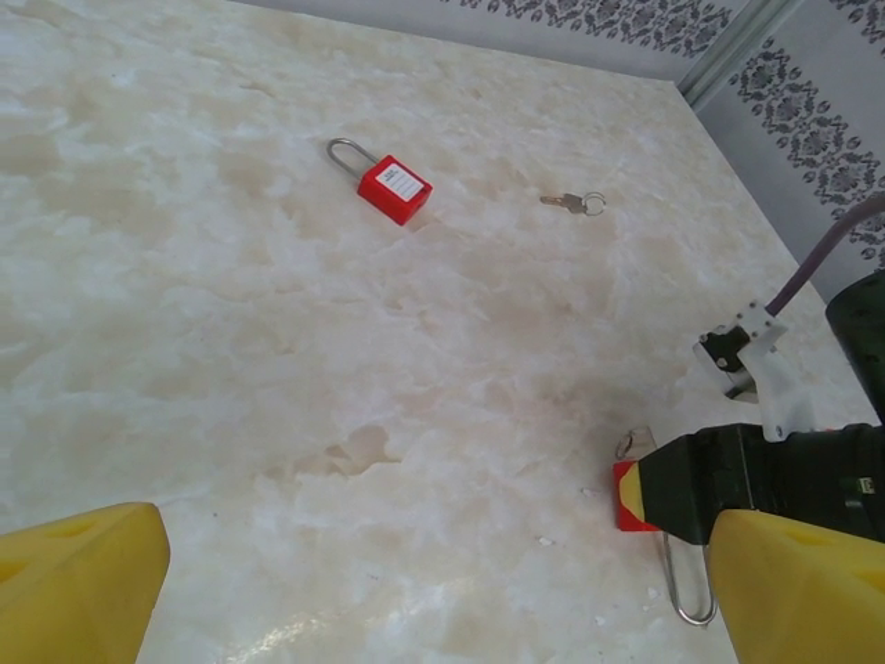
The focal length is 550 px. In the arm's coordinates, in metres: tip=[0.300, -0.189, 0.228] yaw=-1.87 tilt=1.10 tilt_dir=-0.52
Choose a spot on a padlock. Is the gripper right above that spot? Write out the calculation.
Padlock: pixel (392, 186)
Spot straight below the gripper: (256, 638)
Gap right in the picture ≈ 0.040 m
Gap up in the picture ≈ 0.304 m
Picture right, in the arm's axes = (cos(yaw), sin(yaw)) = (cos(-1.87), sin(-1.87)) = (-0.295, -0.956)
Picture up, in the arm's axes = (-sin(yaw), cos(yaw)) = (0.956, -0.295)
Move = gap right · picture right + gap up · picture up = 0.040 · (-0.295, -0.956) + 0.304 · (0.956, -0.295) = (0.279, -0.128) m
New position = tip + move = (0.300, -0.189) + (0.279, -0.128) = (0.579, -0.317) m
Distance to move = √(0.279² + (-0.128)²) = 0.307 m
Lined up (within 0.02 m)? 0.307 ≥ 0.02, so no
